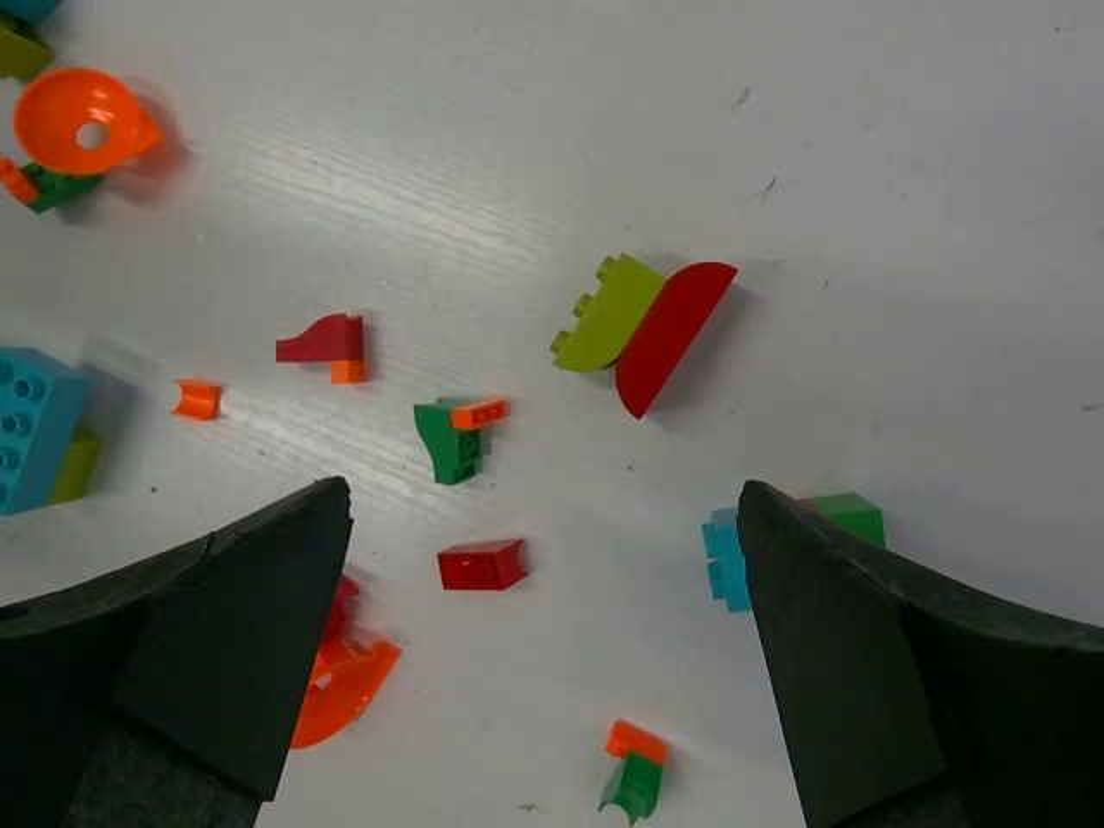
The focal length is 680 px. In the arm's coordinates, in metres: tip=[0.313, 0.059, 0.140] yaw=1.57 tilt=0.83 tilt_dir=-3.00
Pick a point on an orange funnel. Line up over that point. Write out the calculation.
Orange funnel: at (71, 102)
Going straight down, the gripper lands at: (604, 438)
Error right in the picture ~ -0.224 m
Error up in the picture ~ 0.140 m
Picture right, in the arm's axes = (cos(yaw), sin(yaw)) = (cos(1.57), sin(1.57)) = (0.001, 1.000)
Picture up, in the arm's axes = (-sin(yaw), cos(yaw)) = (-1.000, 0.001)
Move = error right * picture right + error up * picture up = -0.224 * (0.001, 1.000) + 0.140 * (-1.000, 0.001) = (-0.140, -0.224) m
Goal = tip + move = (0.313, 0.059) + (-0.140, -0.224) = (0.173, -0.165) m
Length of the move = sqrt((-0.140)**2 + (-0.224)**2) = 0.264 m
Lined up already (within 0.02 m)? 0.264 >= 0.02, so no
